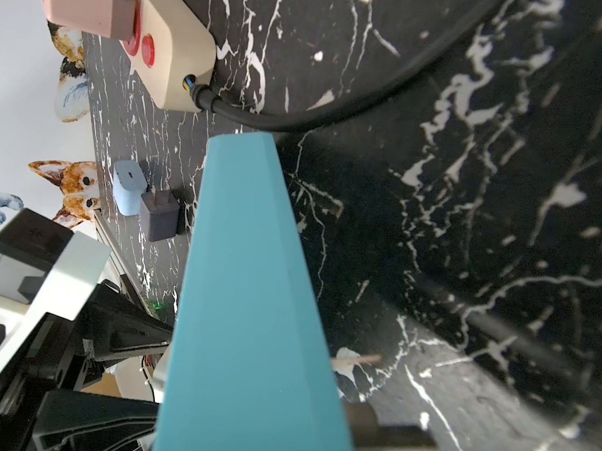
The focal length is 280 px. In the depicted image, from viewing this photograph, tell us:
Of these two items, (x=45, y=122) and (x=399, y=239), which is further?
(x=45, y=122)

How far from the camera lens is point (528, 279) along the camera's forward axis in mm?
87

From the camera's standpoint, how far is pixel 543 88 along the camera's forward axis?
78mm

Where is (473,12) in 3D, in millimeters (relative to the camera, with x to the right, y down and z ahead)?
(43, -51, 80)

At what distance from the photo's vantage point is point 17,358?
13.4cm

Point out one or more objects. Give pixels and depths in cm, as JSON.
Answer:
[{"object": "socket", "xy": [179, 55], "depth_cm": 14.4}]

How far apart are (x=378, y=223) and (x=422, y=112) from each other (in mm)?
38

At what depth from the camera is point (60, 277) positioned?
0.114 m

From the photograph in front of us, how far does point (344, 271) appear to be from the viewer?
0.415 ft

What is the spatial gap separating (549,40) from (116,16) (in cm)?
19.5

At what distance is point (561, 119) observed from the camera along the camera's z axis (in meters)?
0.077

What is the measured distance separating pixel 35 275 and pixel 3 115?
20.10 inches

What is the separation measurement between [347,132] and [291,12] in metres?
0.055

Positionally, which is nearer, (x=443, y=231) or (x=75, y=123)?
(x=443, y=231)

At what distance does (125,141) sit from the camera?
0.974 feet

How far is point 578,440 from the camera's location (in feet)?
0.284

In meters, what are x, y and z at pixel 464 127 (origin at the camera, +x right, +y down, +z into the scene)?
(0.046, -0.026, 0.089)

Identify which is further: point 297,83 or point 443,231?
point 297,83
